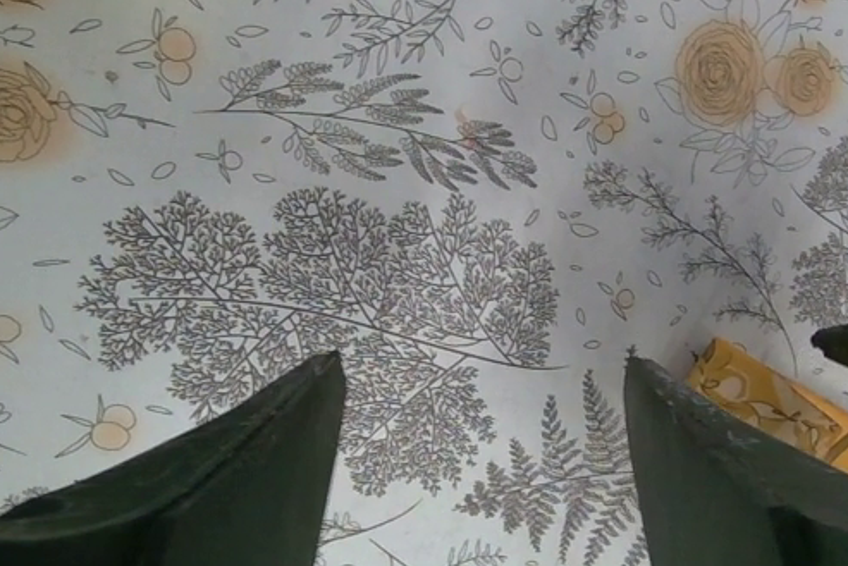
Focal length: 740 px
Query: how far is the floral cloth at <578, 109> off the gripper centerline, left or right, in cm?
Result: 3 cm right
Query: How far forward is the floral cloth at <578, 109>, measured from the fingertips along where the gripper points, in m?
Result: 0.13 m
